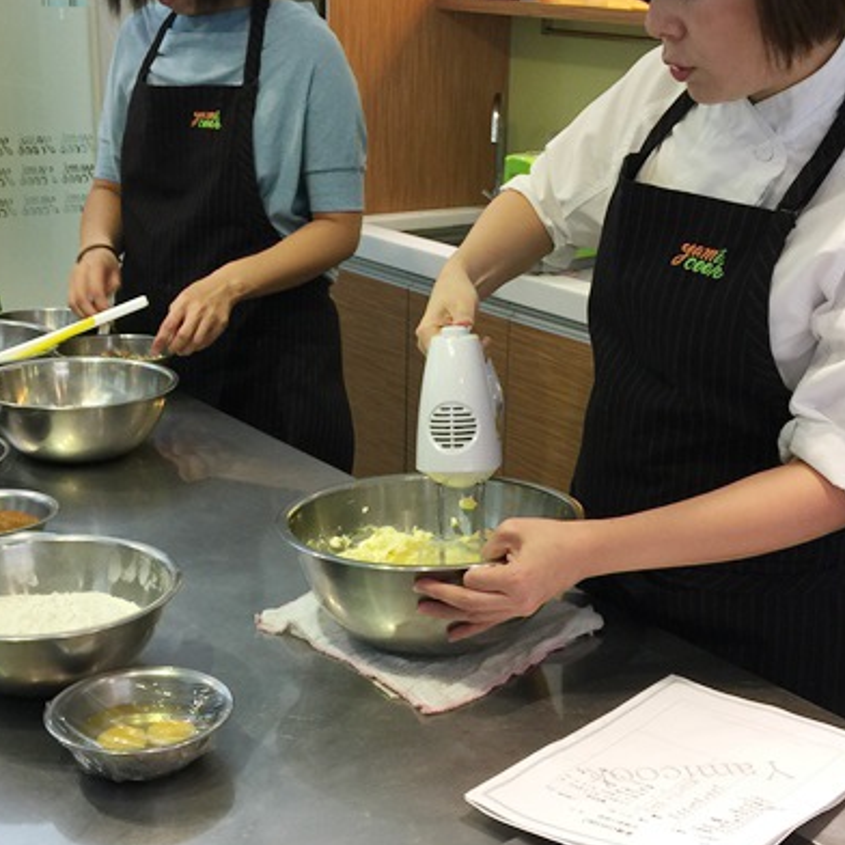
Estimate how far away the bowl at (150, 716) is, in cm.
116.7
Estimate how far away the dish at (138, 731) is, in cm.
116.7
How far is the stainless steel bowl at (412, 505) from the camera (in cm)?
140.5
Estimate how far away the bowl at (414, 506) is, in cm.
140.5
